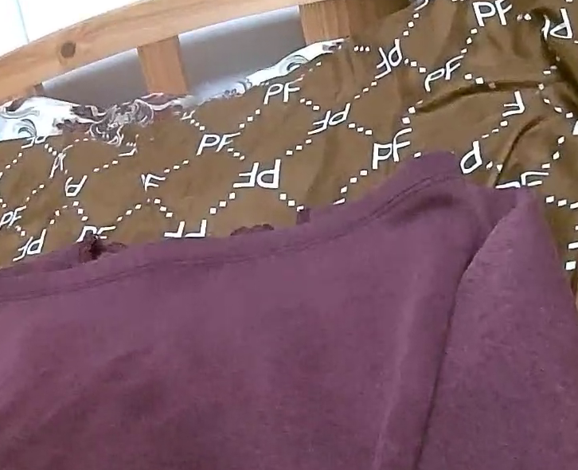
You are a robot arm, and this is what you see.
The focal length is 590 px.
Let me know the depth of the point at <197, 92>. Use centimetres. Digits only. 66.3
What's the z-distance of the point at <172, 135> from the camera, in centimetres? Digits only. 50.1
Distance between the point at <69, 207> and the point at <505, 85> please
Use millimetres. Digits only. 350
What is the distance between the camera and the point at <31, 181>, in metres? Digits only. 0.548
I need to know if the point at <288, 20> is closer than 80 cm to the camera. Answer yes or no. Yes.
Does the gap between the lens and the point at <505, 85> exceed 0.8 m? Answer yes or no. No.
